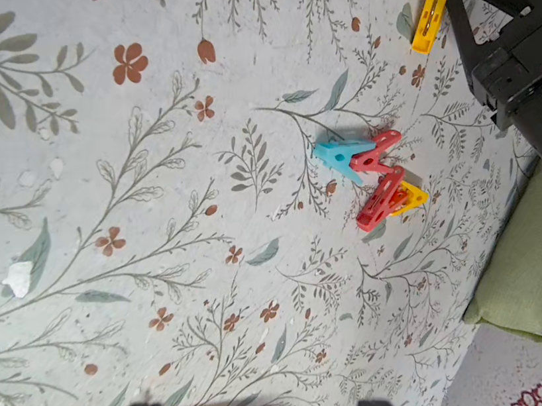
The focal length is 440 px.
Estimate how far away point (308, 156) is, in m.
0.29
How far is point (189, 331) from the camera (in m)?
0.27
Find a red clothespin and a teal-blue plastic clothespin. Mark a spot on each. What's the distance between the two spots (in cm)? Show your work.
Red clothespin: pixel (378, 206), depth: about 35.0 cm
Teal-blue plastic clothespin: pixel (338, 151), depth: about 28.7 cm
Difference in the image plane: about 5.6 cm
Depth difference = 35.0 - 28.7 = 6.3 cm
Straight-line distance = sqrt(difference in the image plane^2 + depth difference^2) = sqrt(5.6^2 + 6.3^2) = 8.4 cm
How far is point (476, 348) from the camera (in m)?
0.76
